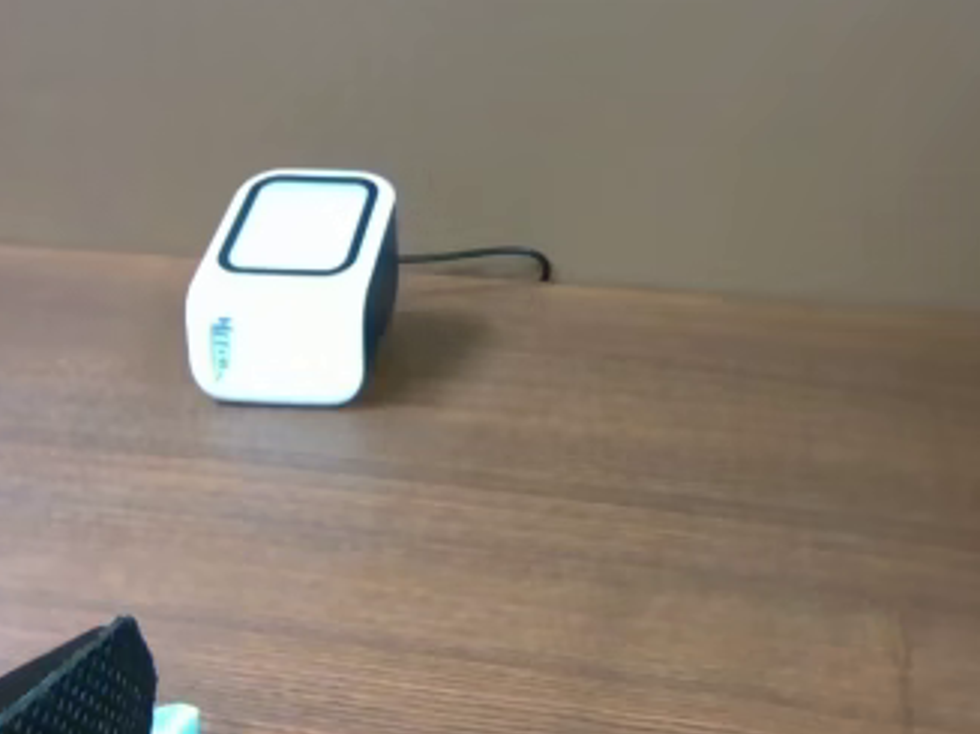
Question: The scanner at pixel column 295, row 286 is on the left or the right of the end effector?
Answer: left

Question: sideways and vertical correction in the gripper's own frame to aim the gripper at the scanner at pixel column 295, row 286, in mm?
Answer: left: 162 and down: 113

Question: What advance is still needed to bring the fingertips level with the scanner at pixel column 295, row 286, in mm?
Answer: 370

